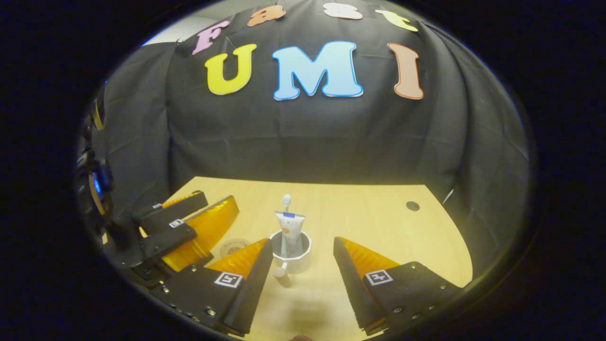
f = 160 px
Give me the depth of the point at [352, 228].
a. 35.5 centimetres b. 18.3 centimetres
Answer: a
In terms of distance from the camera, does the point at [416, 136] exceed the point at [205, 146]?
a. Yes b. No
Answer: b
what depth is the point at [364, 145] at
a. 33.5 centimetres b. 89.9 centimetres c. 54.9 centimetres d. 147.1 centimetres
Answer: c
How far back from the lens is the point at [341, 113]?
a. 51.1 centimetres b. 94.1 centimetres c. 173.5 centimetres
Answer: a
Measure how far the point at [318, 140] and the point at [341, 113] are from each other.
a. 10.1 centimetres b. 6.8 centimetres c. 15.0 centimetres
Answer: c
